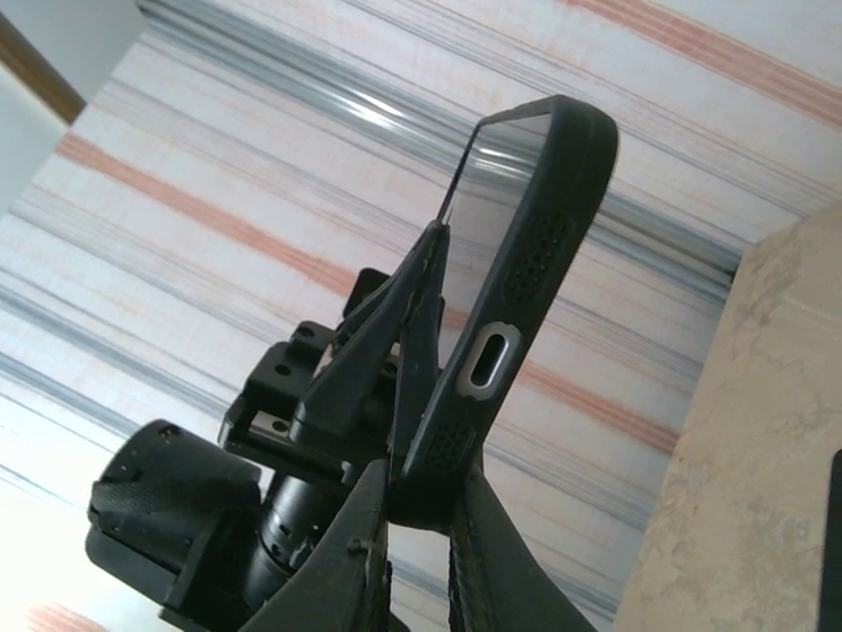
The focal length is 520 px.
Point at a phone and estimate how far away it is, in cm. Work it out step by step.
Position in the image: (533, 174)
Edge pixels: (399, 487), (566, 97)
Size in the image = √((566 − 399)² + (487 − 97)²) = 424 px
Actual size ≈ 6.8 cm
Distance = focal length × actual size ÷ size in the image = 520 × 6.8 ÷ 424 = 8.3 cm
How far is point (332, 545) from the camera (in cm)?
7.0
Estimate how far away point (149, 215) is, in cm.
72.3
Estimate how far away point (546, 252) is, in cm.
8.0
